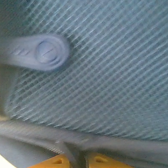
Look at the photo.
what correction lines the end effector up with the backpack @ (122, 84)? horizontal and vertical Answer: To center the backpack @ (122, 84) on the tool axis, the gripper moves 0.015 m right and 0.051 m up.
From this vantage point, how far off is the backpack @ (122, 84)? Answer: The estimated depth of the backpack @ (122, 84) from the camera is 0.063 m.
